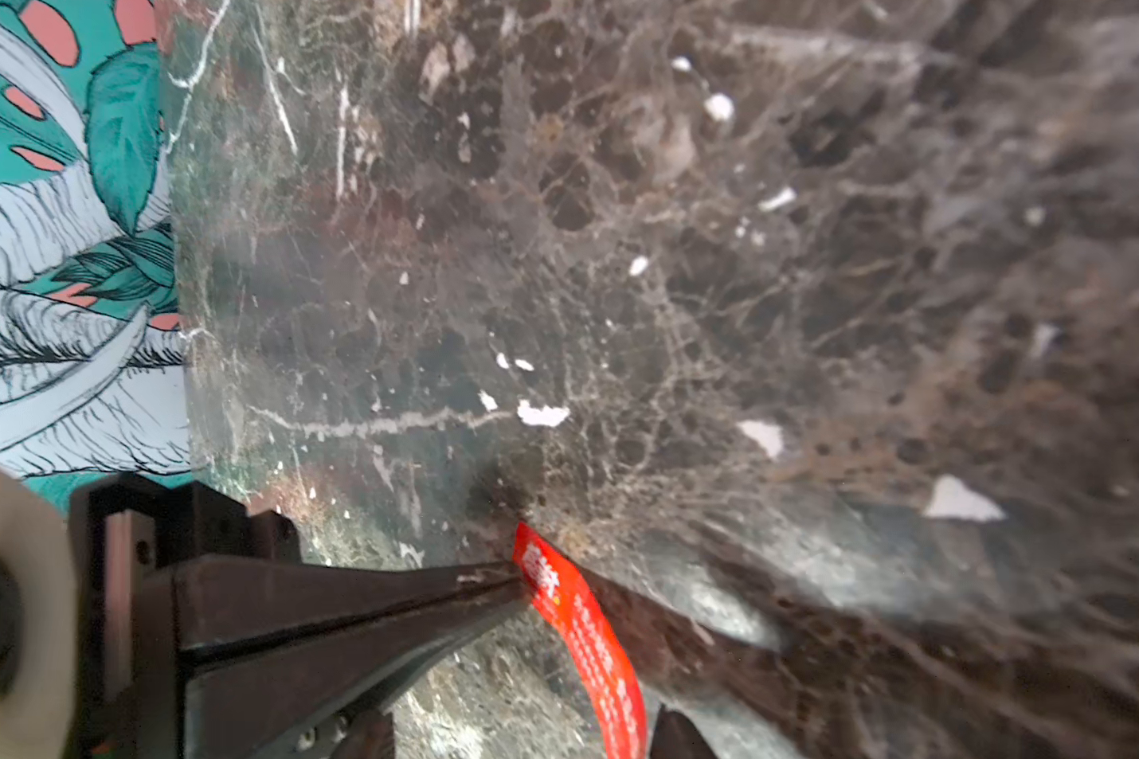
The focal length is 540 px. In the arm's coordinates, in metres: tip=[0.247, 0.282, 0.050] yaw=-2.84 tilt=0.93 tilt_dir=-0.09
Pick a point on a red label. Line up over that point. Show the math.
Red label: pixel (564, 599)
Where the gripper would land: (652, 651)
Error right in the image ~ -0.027 m
Error up in the image ~ 0.001 m
Image right, in the arm's axes = (cos(yaw), sin(yaw)) = (cos(-2.84), sin(-2.84)) = (-0.955, -0.297)
Image up, in the arm's axes = (-sin(yaw), cos(yaw)) = (0.297, -0.955)
Move = error right * image right + error up * image up = -0.027 * (-0.955, -0.297) + 0.001 * (0.297, -0.955) = (0.026, 0.007) m
Goal = tip + move = (0.247, 0.282) + (0.026, 0.007) = (0.273, 0.289) m
Length of the move = sqrt(0.026**2 + 0.007**2) = 0.027 m
Already lined up (within 0.02 m)? 0.027 >= 0.02, so no
